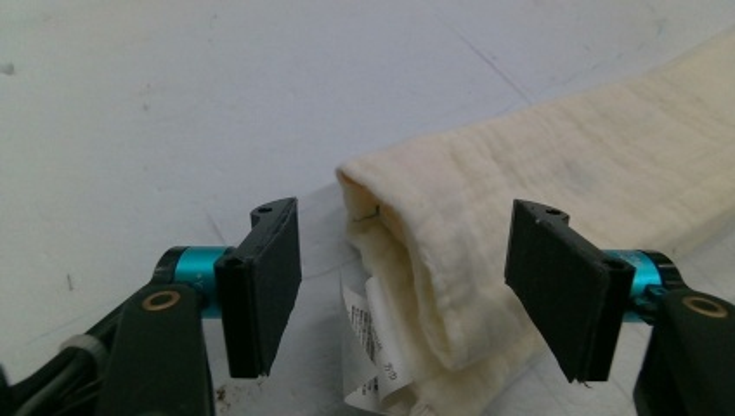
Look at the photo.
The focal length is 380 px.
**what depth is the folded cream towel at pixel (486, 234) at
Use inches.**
Roughly 3.9 inches.

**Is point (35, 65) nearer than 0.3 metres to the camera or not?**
Yes

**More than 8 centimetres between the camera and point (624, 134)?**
Yes

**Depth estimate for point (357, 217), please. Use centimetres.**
12.6 centimetres from the camera.

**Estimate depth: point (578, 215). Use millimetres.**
Roughly 116 millimetres.

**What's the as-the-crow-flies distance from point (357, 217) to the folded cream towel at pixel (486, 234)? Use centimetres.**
The distance is about 4.4 centimetres.

